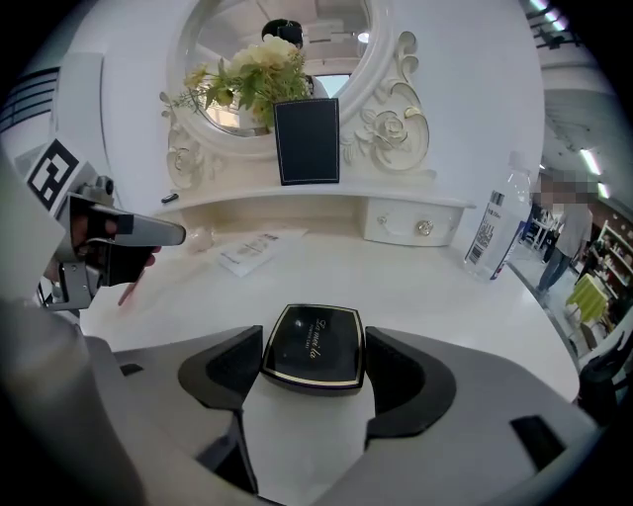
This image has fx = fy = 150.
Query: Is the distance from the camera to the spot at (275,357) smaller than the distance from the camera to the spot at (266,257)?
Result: Yes
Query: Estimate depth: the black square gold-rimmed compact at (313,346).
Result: 8.9 centimetres
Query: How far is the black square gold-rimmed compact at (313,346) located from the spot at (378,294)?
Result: 9.6 centimetres
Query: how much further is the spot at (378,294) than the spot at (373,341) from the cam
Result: 7.4 centimetres
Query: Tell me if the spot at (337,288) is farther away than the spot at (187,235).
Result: No
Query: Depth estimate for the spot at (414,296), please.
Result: 14.3 centimetres
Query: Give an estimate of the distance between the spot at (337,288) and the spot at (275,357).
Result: 10.0 centimetres
